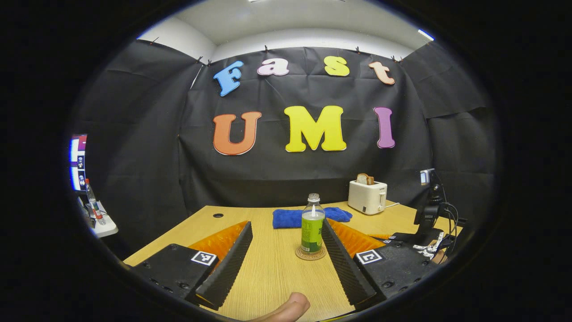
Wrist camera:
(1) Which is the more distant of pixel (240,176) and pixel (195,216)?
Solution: Pixel (240,176)
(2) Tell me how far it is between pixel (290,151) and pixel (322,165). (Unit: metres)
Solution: 0.182 metres
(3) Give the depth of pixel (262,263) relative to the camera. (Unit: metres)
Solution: 0.260 metres
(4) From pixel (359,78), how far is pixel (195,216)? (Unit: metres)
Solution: 1.328 metres
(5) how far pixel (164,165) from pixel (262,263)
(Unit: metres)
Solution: 0.716 metres
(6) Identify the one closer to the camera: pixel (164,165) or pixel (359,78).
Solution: Pixel (164,165)
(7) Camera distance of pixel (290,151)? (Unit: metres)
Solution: 0.694 metres
